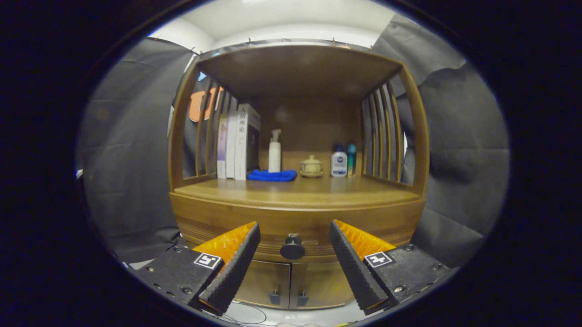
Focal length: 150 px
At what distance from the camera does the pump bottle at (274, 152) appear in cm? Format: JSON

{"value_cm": 52.9}

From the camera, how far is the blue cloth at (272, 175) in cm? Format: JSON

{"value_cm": 43.3}

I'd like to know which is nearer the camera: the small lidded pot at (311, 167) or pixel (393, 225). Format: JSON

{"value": "pixel (393, 225)"}

